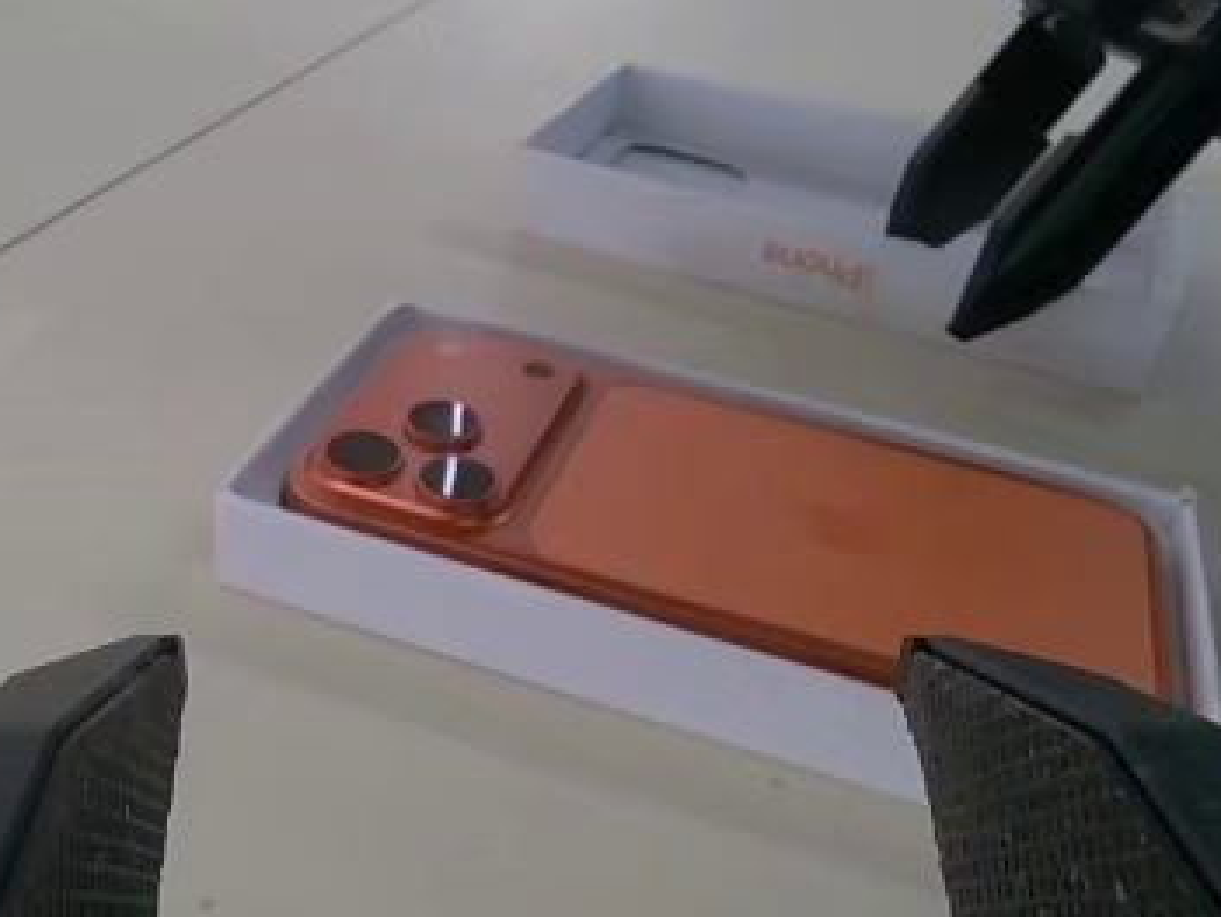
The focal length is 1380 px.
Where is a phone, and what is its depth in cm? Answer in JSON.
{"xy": [758, 528], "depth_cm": 26.1}
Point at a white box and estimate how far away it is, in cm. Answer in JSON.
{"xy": [643, 667], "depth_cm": 24.2}
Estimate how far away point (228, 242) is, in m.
0.39
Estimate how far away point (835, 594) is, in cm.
24.6
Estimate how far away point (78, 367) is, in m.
0.33
